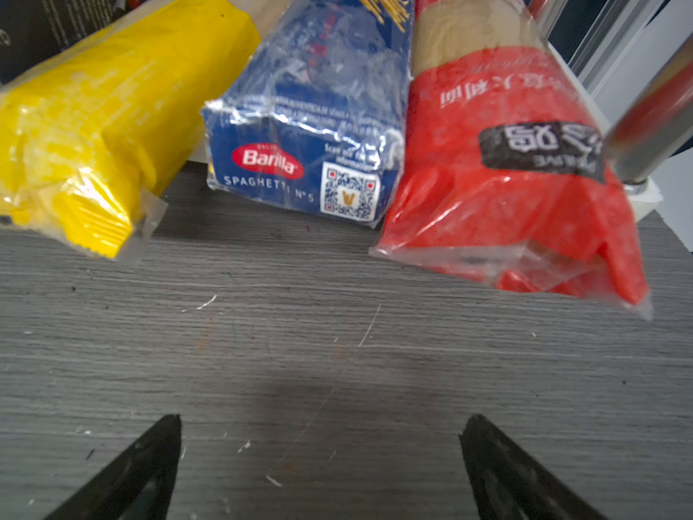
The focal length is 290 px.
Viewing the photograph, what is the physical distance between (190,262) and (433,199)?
0.483 feet

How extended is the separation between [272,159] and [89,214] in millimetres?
59

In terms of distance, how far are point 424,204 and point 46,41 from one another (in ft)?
0.621

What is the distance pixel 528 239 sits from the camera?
0.091 meters

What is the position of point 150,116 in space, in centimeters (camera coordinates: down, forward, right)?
(-4.9, 10.1, -7.1)

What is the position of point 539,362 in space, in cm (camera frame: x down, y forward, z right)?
(5.2, 16.5, 10.3)

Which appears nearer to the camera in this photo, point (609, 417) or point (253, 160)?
point (253, 160)

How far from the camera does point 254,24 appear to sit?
0.553ft

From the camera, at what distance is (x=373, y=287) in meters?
0.178

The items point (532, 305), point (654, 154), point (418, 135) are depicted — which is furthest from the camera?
point (532, 305)

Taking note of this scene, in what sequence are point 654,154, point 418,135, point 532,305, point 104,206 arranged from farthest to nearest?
point 532,305, point 654,154, point 418,135, point 104,206

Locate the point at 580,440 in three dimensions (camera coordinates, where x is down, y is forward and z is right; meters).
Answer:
(0.080, 0.146, 0.110)

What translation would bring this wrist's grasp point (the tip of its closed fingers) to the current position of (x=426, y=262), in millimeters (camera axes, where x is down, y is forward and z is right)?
(-50, 5, 34)

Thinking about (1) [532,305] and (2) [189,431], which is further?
(1) [532,305]

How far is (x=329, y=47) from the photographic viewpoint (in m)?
0.108

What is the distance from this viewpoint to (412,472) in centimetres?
12.8

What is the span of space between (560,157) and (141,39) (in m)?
0.161

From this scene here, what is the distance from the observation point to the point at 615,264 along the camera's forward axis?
8.6 centimetres

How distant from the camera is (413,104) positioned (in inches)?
5.11

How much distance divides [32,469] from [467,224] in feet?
0.613

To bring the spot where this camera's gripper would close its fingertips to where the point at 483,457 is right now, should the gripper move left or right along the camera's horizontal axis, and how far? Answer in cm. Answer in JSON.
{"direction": "right", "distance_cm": 4.8}

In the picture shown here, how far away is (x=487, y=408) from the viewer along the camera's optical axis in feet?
0.483

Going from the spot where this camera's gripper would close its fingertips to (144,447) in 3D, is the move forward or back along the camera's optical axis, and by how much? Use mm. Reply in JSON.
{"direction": "back", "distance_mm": 22}

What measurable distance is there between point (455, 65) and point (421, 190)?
2.90 inches

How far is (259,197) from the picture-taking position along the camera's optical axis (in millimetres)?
111

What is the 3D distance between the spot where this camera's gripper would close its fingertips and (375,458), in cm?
5.1

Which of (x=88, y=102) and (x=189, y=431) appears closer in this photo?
(x=88, y=102)
